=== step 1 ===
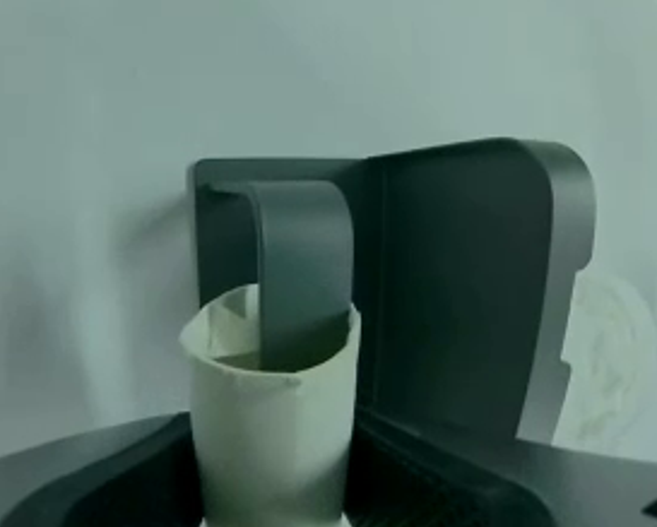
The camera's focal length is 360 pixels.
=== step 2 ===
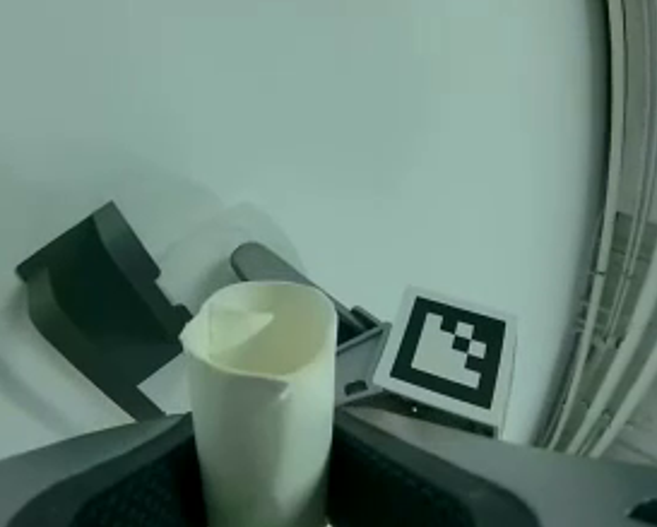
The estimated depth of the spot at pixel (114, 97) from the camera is 22.7 centimeters.
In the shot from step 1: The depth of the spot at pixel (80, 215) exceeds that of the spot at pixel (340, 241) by 4.2 centimeters.
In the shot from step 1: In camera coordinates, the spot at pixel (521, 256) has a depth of 8.7 centimeters.
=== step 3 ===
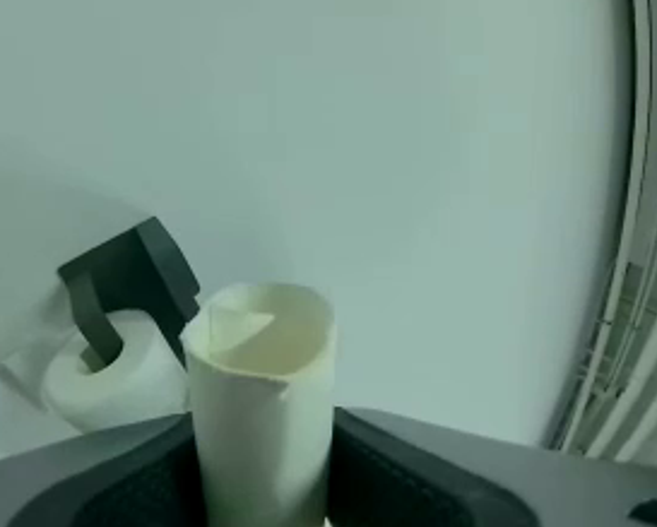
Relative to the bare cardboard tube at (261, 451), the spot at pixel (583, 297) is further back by 131.9 centimeters.
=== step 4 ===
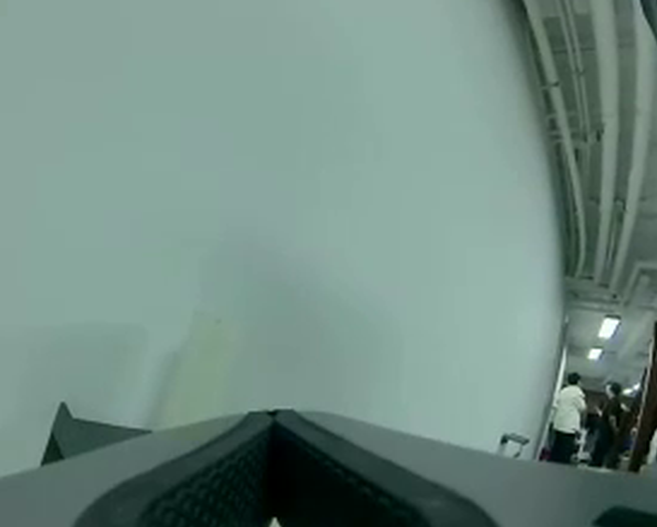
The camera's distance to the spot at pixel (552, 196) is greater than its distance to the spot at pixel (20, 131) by 191.7 centimeters.
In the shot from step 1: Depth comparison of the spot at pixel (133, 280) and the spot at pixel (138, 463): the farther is the spot at pixel (133, 280).
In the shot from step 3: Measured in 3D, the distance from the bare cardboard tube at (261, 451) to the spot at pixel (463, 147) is 53.9 centimeters.
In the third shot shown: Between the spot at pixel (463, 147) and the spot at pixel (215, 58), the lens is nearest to the spot at pixel (215, 58).
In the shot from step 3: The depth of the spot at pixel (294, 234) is 38.6 centimeters.
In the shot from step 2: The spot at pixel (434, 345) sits 18.6 centimeters from the camera.
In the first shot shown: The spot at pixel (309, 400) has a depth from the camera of 6.7 centimeters.
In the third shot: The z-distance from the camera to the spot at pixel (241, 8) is 26.4 centimeters.
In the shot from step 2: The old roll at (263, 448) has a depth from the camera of 7.0 centimeters.
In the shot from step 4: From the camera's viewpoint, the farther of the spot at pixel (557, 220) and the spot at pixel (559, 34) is the spot at pixel (557, 220).
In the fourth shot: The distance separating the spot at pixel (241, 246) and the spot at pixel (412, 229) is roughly 32.0 centimeters.
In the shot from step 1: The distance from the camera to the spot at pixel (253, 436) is 6.6 centimeters.
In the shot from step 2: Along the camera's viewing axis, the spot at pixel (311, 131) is 36.1 centimeters out.
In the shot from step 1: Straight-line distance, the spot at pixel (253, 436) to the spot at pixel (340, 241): 4.2 centimeters.
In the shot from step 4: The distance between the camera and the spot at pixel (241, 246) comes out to 29.4 centimeters.
